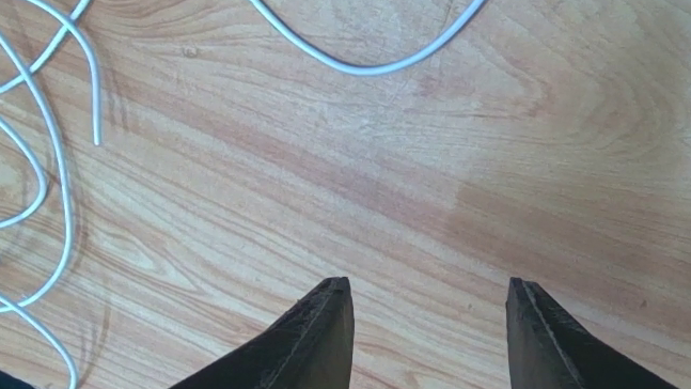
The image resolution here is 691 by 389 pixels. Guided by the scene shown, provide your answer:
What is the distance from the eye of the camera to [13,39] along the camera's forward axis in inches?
8.67

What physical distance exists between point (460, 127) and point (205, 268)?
0.094 m

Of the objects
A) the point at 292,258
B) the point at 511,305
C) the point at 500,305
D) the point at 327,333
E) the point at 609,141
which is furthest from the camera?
the point at 292,258

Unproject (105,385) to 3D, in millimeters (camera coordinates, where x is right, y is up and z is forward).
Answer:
(-84, -68, 254)

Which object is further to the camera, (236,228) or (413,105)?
(236,228)

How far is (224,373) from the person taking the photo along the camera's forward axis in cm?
9.5

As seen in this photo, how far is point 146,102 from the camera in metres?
0.208

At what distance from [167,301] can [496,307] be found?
0.108m

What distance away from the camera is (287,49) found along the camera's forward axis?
0.186 m

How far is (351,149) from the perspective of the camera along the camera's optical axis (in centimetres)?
18.7

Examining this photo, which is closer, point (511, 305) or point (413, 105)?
point (511, 305)

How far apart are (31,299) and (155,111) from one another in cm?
8.5

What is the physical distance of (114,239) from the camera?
0.755ft

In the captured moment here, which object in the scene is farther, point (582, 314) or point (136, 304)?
point (136, 304)

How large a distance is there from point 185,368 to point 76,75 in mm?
99

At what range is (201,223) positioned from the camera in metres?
0.215

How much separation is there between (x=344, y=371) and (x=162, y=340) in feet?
0.391

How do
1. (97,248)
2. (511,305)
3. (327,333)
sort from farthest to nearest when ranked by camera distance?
(97,248)
(511,305)
(327,333)

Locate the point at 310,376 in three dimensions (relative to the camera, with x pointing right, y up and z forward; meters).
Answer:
(-0.005, -0.026, 0.098)

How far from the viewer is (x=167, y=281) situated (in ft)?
0.746

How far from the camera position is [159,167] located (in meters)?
0.214

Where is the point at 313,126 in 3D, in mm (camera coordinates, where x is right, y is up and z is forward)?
(-8, 18, 190)
